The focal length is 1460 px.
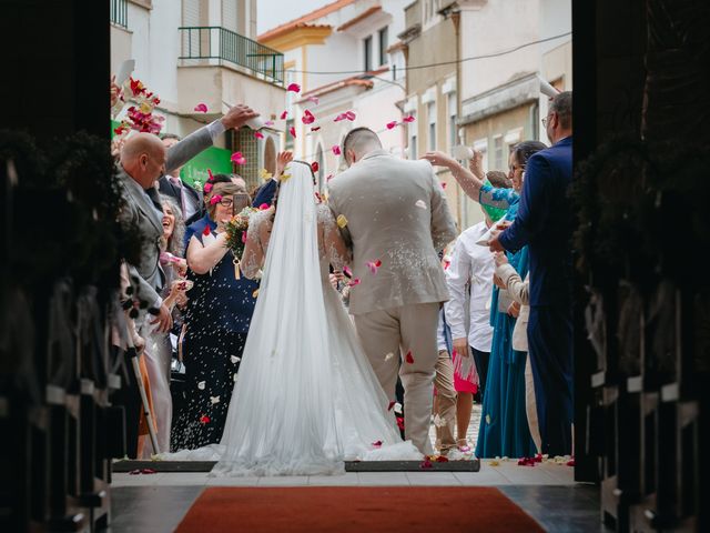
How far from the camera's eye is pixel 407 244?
914cm

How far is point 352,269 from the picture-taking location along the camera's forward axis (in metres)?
9.43

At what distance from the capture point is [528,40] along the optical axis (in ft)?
116

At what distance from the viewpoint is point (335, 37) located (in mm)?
65500

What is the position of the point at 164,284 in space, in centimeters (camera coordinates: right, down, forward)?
(-133, 13, 1023)

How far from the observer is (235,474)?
8.02m

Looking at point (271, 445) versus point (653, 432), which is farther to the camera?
point (271, 445)

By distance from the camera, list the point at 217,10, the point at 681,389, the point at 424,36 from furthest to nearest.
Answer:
the point at 424,36
the point at 217,10
the point at 681,389

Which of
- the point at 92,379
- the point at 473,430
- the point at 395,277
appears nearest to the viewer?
the point at 92,379

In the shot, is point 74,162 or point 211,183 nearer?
point 74,162

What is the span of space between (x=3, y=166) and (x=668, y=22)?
3782mm

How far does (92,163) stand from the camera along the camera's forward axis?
6.04 m

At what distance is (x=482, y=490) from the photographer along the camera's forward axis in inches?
287

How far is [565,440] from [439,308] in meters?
1.25

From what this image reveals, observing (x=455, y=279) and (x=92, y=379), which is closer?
(x=92, y=379)

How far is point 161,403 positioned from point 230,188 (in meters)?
1.97

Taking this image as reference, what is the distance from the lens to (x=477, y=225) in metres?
11.7

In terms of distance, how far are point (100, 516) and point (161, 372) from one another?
13.6ft

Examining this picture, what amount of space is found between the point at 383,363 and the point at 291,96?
54731 mm

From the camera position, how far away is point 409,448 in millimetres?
8680

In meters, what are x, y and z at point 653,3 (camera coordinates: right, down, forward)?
(1.49, -1.31, 7.30)

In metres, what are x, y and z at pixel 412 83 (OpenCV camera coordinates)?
(1.83, -5.85, 46.84)

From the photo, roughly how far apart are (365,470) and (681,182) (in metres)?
3.76
